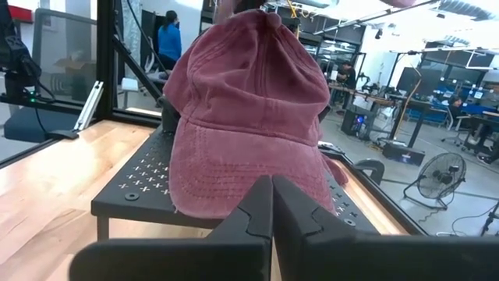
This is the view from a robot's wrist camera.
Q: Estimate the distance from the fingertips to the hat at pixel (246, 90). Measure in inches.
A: Approx. 5.2in
